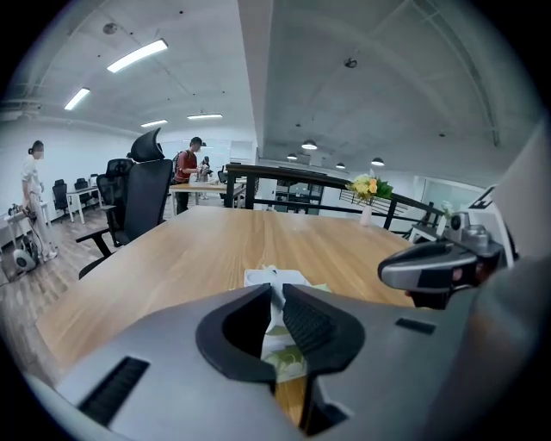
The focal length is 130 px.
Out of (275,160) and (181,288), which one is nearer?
(181,288)

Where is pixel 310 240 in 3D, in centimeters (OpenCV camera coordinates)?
(12.5, 7.1, 44.5)

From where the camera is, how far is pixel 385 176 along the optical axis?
15.680ft

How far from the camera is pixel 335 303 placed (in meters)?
0.062

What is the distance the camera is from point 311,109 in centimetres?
322.4

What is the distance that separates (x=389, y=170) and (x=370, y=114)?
10.318 feet

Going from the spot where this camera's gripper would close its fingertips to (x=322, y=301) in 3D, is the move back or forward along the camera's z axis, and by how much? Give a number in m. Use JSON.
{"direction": "back", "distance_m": 0.043}

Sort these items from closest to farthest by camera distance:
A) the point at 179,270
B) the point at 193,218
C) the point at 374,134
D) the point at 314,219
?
the point at 179,270 → the point at 193,218 → the point at 314,219 → the point at 374,134

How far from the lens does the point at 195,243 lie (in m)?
0.336

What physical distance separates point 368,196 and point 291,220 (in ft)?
1.553

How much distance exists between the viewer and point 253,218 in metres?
0.610

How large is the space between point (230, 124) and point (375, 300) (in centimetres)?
568.2

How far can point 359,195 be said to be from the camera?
68.8cm

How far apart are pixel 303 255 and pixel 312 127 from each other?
5519 mm

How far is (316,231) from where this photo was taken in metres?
0.543

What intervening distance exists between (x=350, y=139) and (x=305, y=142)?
7.686ft

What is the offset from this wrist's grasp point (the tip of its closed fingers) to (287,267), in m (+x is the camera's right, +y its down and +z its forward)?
(0.020, 0.056, 0.183)

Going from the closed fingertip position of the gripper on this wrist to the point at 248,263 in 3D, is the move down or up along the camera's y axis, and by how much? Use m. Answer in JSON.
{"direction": "down", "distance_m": 0.046}

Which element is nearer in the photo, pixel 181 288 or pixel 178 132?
pixel 181 288

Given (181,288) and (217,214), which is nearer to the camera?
(181,288)

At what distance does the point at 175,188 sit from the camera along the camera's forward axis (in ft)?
4.921

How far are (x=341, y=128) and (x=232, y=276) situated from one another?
5.692m

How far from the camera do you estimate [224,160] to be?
15.654ft

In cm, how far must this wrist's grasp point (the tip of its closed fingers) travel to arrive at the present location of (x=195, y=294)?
17.8

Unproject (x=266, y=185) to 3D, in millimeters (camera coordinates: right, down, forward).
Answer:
(-466, -1926, 6963)

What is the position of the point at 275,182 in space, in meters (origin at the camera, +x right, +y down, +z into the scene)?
(0.053, -2.131, 6.995)

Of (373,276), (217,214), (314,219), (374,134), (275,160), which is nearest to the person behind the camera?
(373,276)
